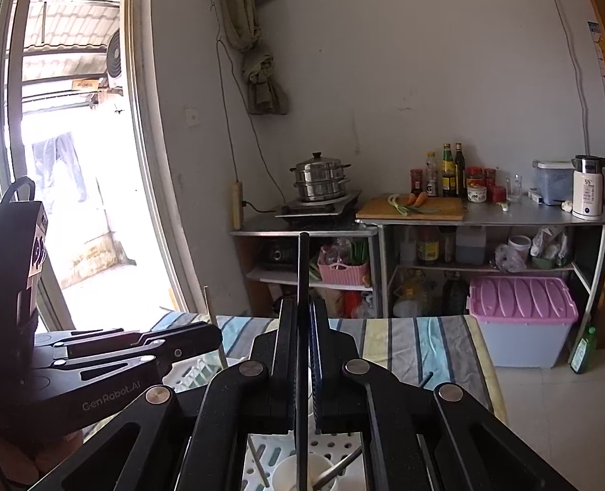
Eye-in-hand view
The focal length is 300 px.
- Say how much deeper the surface at column 414, row 15 sits than the surface at column 439, row 379. [millimeters] Answer in a sentence.
- It's 717 millimetres farther away.
- Which one is less deep in the scene, the surface at column 160, row 267 or the surface at column 274, row 118? Answer in a sentence.
- The surface at column 160, row 267 is nearer the lens.
- The surface at column 418, row 371 vs the surface at column 156, row 219, which is nearer the lens? Answer in a sentence.
- The surface at column 418, row 371 is the nearer one.
- Let me know the depth of the surface at column 421, row 214. [millimeters] Answer in a sentence.
- That's 1098 millimetres.
- Taking depth into account, what's the distance between the surface at column 421, row 214 and the surface at column 274, row 118, in millimeters? Tell me briefly.
- Estimated: 1057 millimetres.
